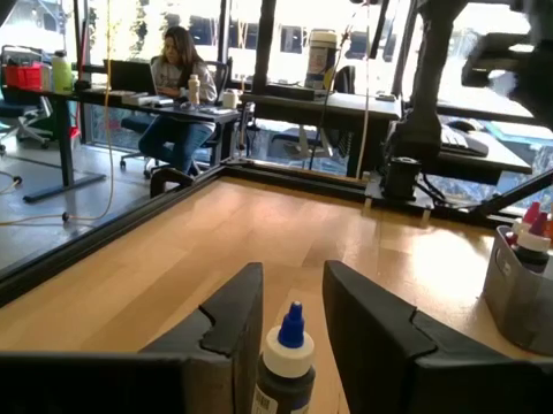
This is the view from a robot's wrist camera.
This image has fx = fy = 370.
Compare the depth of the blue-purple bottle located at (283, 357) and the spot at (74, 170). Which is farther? The spot at (74, 170)
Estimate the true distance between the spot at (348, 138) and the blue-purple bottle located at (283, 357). Approx. 99.0 centimetres
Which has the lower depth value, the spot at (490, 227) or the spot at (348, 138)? The spot at (490, 227)
